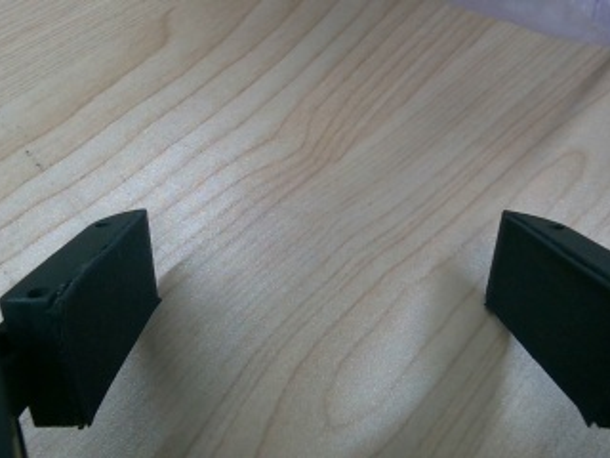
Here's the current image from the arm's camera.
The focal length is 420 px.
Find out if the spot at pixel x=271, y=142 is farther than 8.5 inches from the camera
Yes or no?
no
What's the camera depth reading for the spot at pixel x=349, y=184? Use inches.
4.5 inches
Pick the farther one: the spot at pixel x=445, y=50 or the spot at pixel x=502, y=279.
the spot at pixel x=445, y=50
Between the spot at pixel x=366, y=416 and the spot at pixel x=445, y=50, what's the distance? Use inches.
4.6 inches
